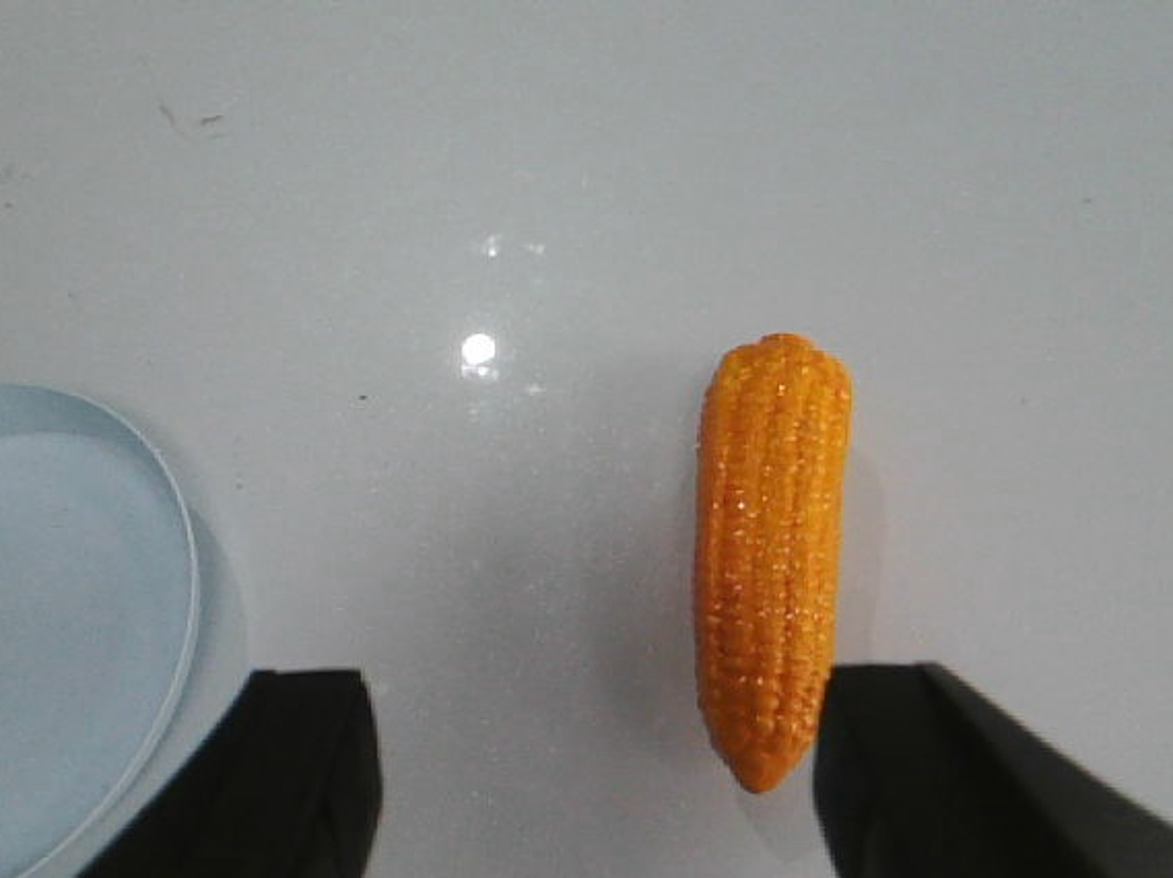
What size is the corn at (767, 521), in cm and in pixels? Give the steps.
Physical span ≈ 13.6 cm
Edges: (749, 789), (781, 335)
Span in pixels = sqrt((781 - 749)^2 + (789 - 335)^2) = 455 px
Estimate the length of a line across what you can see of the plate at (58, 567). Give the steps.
Physical span ≈ 16.1 cm
Edges: (59, 392), (59, 848)
Span in pixels = 848 - 392 = 456 px
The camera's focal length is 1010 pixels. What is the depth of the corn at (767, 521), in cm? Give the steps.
Depth = focal length * physical span / span in pixels = 1010 * 13.6 / 455 = 30.2 cm
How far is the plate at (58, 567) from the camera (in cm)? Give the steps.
Depth = focal length * physical span / span in pixels = 1010 * 16.1 / 456 = 35.7 cm
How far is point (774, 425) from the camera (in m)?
0.302
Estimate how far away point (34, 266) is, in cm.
42.1
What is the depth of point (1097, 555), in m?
0.320
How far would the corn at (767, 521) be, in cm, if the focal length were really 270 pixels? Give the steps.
Depth = focal length * physical span / span in pixels = 270 * 13.6 / 455 = 8.1 cm
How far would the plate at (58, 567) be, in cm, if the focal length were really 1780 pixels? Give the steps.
Depth = focal length * physical span / span in pixels = 1780 * 16.1 / 456 = 62.8 cm
